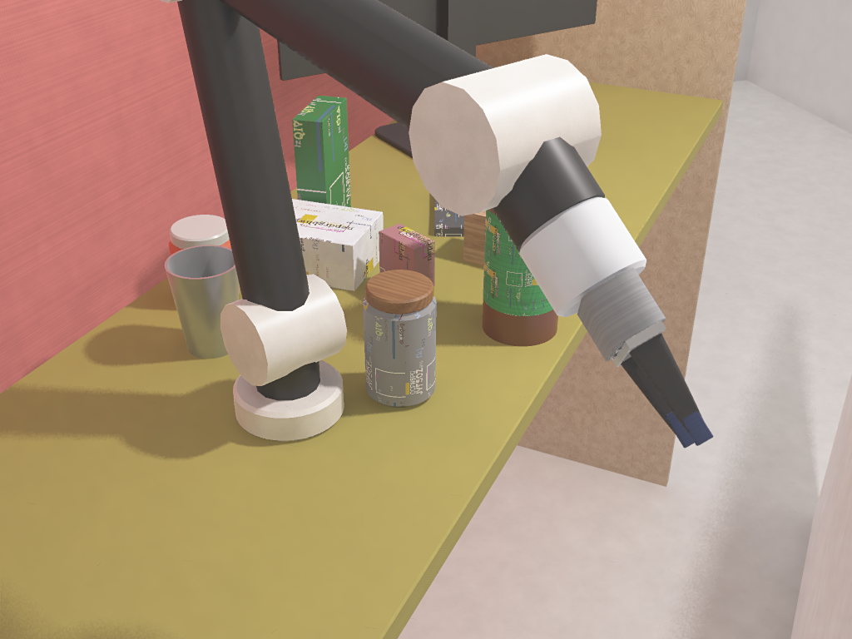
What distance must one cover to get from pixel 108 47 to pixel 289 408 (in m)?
0.642

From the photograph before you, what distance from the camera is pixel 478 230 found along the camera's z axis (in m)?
1.275

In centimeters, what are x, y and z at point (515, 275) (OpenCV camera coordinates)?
(9.7, -4.7, 108.5)

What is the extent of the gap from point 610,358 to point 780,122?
4.235m

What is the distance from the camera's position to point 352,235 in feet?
4.033

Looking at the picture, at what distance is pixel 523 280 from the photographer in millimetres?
1086

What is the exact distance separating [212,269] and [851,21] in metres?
3.960

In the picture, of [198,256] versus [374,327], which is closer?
[374,327]

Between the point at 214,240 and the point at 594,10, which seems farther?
the point at 594,10

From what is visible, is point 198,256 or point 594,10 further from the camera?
point 594,10

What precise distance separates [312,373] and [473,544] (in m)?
1.296

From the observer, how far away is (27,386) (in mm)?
1059

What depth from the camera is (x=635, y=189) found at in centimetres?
151.3

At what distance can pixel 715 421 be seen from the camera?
2.568 meters

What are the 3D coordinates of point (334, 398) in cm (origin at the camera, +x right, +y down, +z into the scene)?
(-9.1, 7.9, 98.6)

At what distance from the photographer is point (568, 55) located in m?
1.958

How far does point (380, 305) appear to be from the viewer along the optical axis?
968mm
